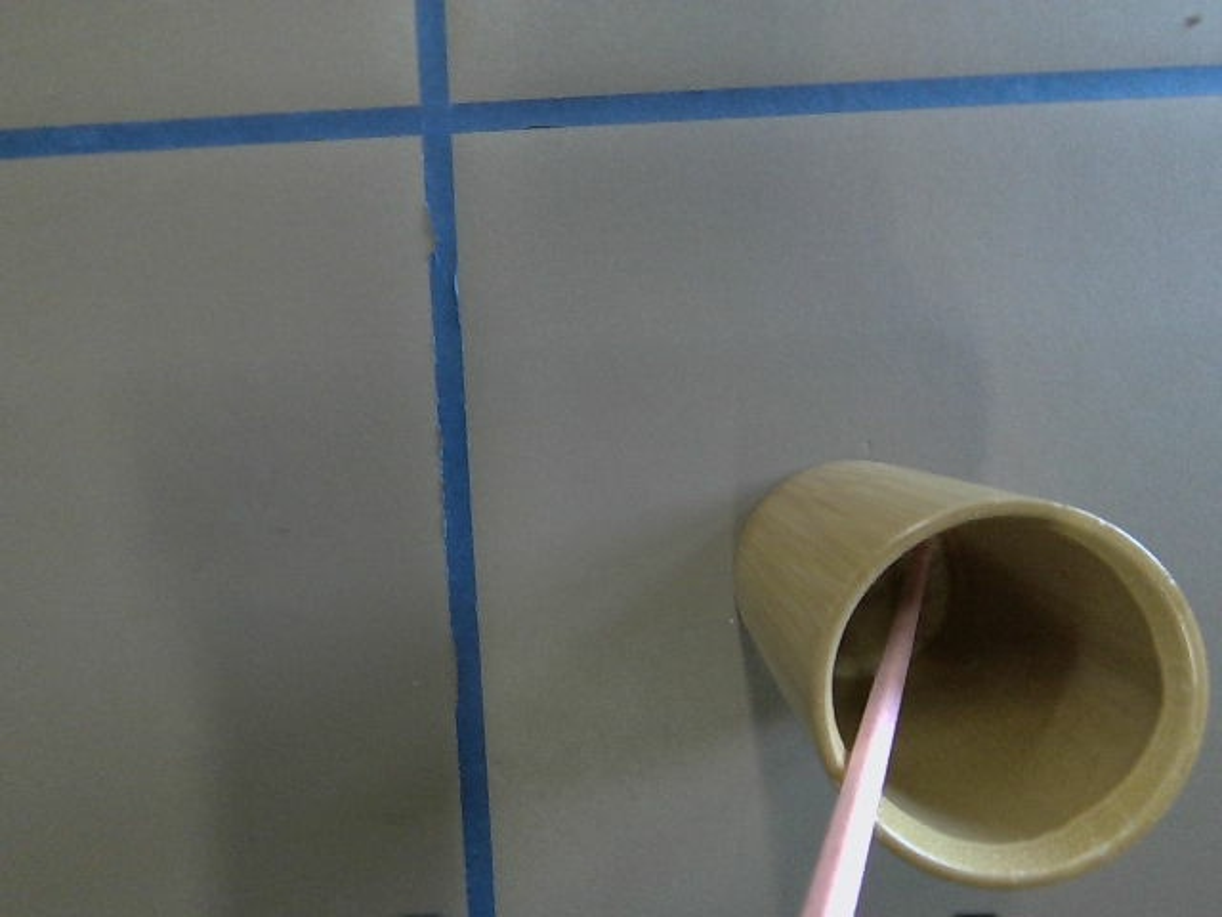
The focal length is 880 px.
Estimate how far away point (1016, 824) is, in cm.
19.9
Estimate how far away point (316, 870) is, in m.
0.315
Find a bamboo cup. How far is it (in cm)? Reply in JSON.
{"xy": [802, 574], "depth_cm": 21.5}
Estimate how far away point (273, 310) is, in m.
0.303
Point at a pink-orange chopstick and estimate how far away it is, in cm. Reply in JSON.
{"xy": [883, 717], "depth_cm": 19.6}
